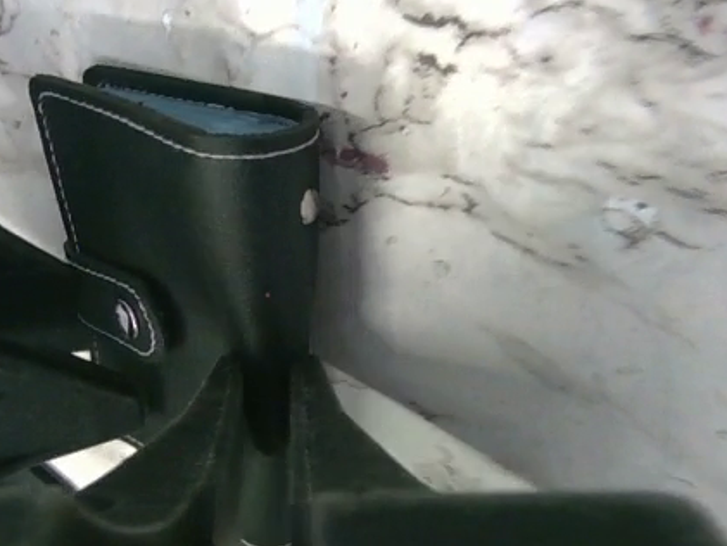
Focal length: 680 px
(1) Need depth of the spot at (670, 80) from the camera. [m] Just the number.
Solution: 0.093
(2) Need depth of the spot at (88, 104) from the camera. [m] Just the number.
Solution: 0.132
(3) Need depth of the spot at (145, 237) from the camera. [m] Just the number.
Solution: 0.138
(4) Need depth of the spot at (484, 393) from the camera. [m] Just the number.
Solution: 0.134
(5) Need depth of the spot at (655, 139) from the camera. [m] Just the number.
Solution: 0.097
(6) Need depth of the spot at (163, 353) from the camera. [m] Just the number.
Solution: 0.152
